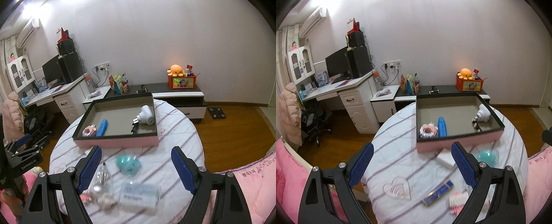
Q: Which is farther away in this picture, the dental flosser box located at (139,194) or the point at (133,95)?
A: The point at (133,95)
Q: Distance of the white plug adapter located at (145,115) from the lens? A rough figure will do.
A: ~36cm
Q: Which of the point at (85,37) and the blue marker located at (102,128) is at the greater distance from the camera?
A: The point at (85,37)
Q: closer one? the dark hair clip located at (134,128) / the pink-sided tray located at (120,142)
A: The pink-sided tray
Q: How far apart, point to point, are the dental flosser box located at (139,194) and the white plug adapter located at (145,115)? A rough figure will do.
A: ~24cm
